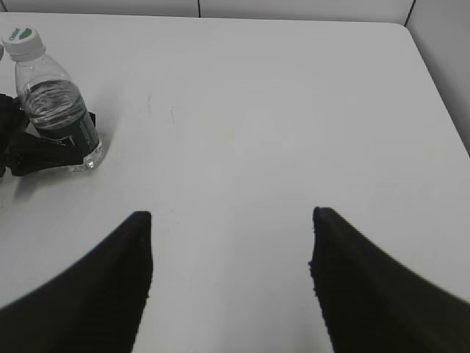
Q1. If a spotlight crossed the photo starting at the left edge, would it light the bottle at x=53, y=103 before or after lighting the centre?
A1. before

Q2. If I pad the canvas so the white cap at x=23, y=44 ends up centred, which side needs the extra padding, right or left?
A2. left

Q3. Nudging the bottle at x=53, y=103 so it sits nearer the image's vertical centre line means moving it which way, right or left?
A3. right

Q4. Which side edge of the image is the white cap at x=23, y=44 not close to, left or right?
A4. right

